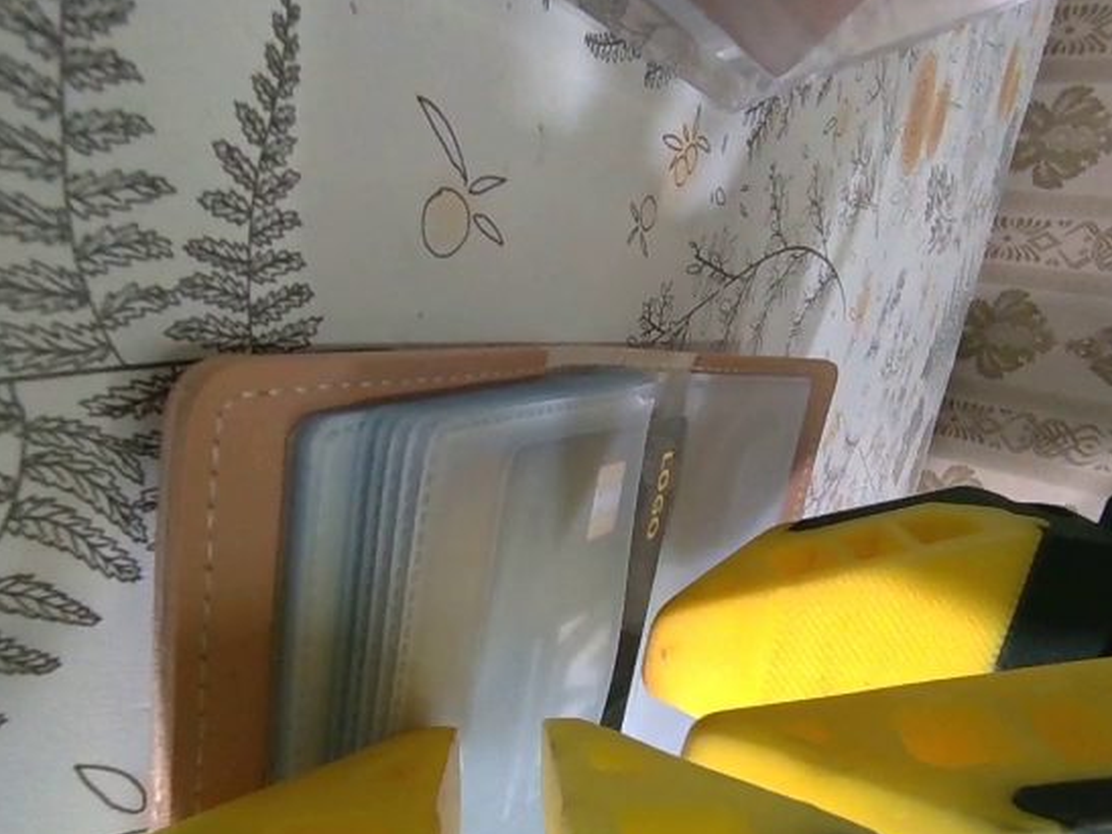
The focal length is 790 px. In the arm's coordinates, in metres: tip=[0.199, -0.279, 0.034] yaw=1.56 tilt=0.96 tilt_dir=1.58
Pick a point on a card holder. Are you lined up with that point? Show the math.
Card holder: pixel (238, 409)
Where the gripper would land if lowered straight down: (448, 733)
Offset right in the image: about -0.019 m
Offset up in the image: about 0.048 m
Image right, in the arm's axes = (cos(yaw), sin(yaw)) = (cos(1.56), sin(1.56)) = (0.011, 1.000)
Image up, in the arm's axes = (-sin(yaw), cos(yaw)) = (-1.000, 0.011)
Move = offset right * image right + offset up * image up = -0.019 * (0.011, 1.000) + 0.048 * (-1.000, 0.011) = (-0.048, -0.018) m
Target = tip + move = (0.199, -0.279) + (-0.048, -0.018) = (0.151, -0.297) m
Distance to move = sqrt((-0.048)^2 + (-0.018)^2) = 0.051 m
Lined up (within 0.02 m)? 0.051 >= 0.02, so no
